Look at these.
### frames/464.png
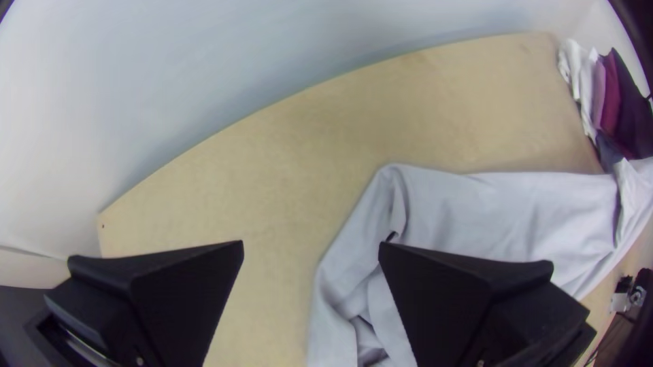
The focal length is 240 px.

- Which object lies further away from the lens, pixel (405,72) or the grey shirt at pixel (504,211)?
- Pixel (405,72) is farther.
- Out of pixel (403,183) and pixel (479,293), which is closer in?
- Closer: pixel (479,293)
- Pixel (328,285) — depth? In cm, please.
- That's 22.8 cm.
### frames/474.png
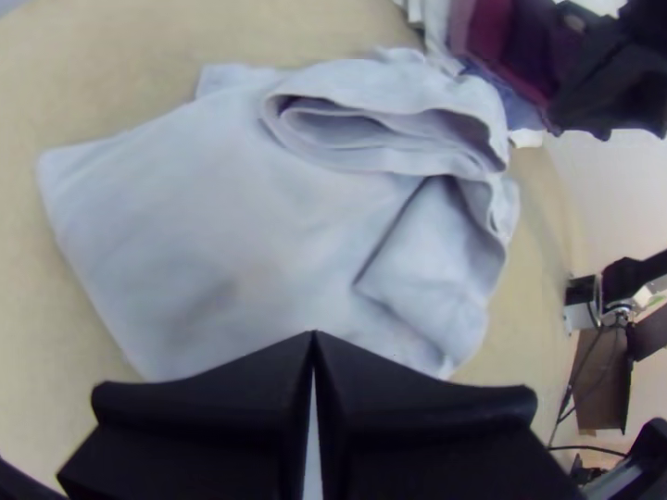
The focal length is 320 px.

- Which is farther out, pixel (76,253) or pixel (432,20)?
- Pixel (432,20) is deeper.
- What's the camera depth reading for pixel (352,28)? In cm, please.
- Around 27.3 cm.
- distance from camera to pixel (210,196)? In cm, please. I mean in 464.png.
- 27.2 cm from the camera.
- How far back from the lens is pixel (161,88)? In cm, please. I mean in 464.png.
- It's 21.1 cm away.
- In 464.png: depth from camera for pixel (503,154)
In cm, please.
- Approximately 22.7 cm.
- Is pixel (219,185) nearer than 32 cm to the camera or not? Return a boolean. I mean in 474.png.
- true
